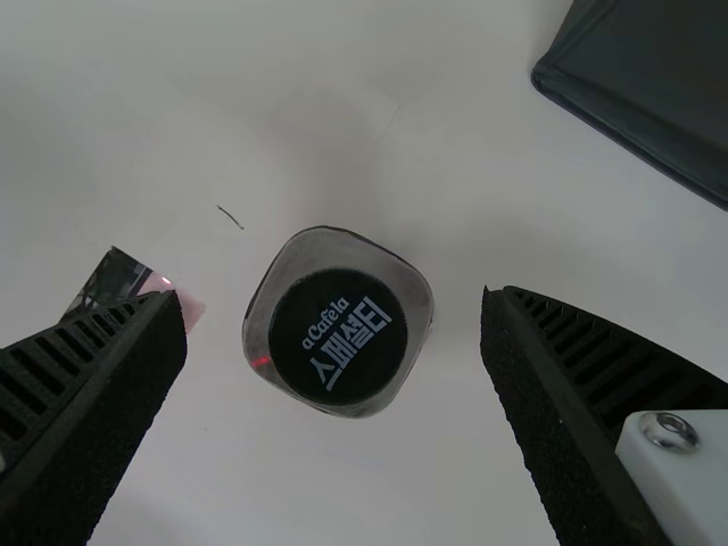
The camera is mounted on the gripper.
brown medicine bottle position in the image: brown medicine bottle not visible
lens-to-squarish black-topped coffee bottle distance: 12.4 cm
